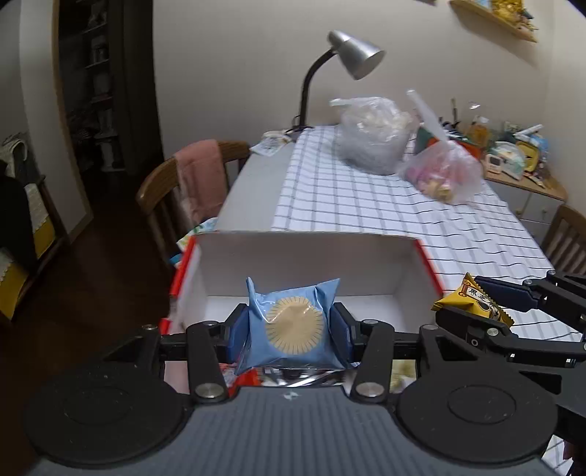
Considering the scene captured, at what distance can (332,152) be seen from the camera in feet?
2.712

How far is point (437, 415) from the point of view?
4.5 centimetres

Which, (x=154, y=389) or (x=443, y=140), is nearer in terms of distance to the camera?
(x=154, y=389)

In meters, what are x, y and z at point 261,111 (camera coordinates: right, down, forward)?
(-0.114, -0.526, 1.000)

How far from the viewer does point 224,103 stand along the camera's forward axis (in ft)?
3.225

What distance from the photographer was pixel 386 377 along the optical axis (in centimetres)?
6.4

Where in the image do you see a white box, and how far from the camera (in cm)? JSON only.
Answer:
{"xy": [307, 264], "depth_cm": 34.3}

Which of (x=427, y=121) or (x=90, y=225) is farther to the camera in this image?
(x=90, y=225)

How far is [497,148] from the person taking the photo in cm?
82.6

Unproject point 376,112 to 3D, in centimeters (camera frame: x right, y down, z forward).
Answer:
(24.1, -36.6, 67.4)

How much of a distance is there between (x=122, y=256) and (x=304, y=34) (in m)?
1.522

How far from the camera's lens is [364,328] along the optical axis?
104mm

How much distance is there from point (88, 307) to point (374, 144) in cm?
149.2

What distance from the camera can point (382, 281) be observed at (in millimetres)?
365

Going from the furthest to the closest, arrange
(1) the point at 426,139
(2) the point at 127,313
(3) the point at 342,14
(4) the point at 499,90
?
(2) the point at 127,313 → (4) the point at 499,90 → (3) the point at 342,14 → (1) the point at 426,139

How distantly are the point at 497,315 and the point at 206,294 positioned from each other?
0.341m

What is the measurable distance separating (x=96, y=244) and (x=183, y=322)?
175.0cm

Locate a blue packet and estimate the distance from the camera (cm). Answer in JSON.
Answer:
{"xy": [293, 326], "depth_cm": 13.9}

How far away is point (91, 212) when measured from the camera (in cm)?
173.7
